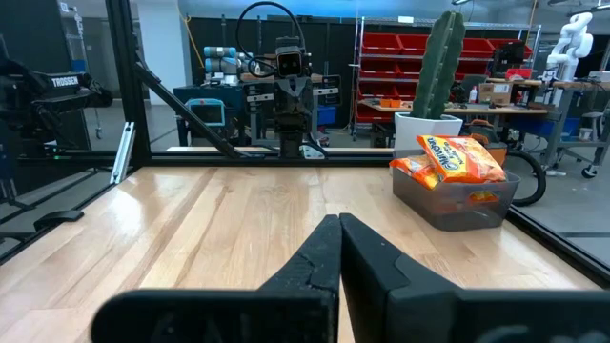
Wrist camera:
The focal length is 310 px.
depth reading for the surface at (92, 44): 4.0 meters
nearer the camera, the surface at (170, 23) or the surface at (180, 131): the surface at (180, 131)
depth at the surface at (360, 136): 4.5 meters
